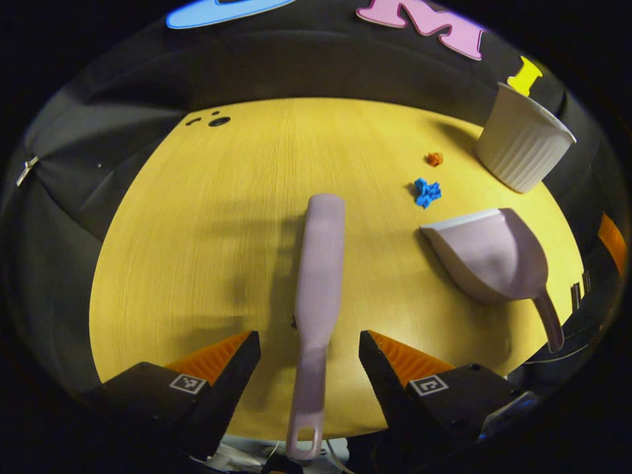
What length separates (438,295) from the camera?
21.0 centimetres

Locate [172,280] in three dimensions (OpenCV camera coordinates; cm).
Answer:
(-17.0, 5.8, 20.3)

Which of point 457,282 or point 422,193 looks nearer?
point 457,282

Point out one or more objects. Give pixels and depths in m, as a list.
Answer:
- broom (317,276): 0.151 m
- desk (202,230): 0.240 m

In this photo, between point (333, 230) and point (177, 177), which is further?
point (177, 177)

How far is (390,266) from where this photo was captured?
0.228m

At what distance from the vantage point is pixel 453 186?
1.003 feet

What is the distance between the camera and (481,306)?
19.9 cm

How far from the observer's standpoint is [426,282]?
219 millimetres

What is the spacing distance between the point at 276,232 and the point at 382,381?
0.669 feet

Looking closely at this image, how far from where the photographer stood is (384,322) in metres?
0.195

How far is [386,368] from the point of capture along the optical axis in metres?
0.087

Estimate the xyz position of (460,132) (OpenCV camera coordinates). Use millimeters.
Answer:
(429, -351, 438)

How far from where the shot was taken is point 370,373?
103mm

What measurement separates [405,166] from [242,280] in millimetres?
320

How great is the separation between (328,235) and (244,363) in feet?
0.415

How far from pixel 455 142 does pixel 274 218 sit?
1.640 ft

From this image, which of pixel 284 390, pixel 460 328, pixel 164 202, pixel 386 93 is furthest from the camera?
pixel 386 93
